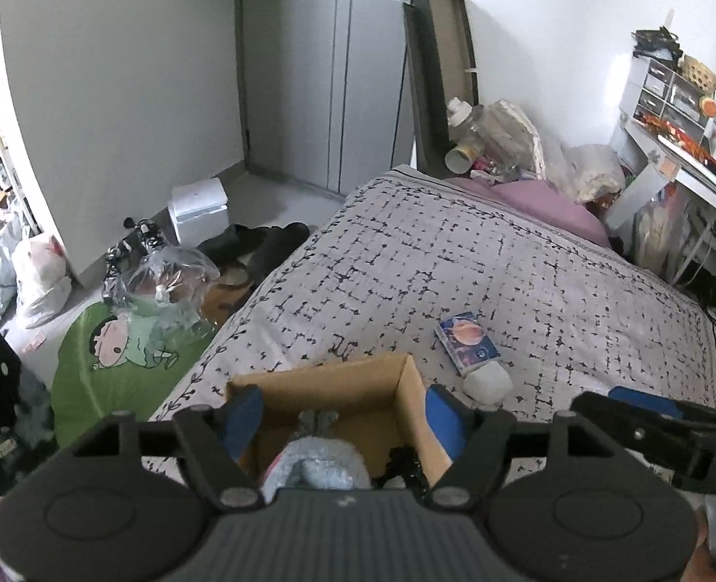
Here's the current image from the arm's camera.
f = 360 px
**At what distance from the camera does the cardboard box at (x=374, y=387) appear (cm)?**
About 31.3 cm

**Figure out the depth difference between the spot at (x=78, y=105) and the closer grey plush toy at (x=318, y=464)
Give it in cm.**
About 49.2 cm

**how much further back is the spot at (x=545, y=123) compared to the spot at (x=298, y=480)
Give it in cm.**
About 66.6 cm

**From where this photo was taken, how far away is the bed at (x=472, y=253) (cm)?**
About 53.0 cm

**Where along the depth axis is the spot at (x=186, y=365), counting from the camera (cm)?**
About 86.3 cm

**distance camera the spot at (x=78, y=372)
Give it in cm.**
About 79.2 cm

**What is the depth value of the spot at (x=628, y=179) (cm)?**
About 62.7 cm

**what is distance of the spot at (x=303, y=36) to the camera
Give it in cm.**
About 106.1 cm

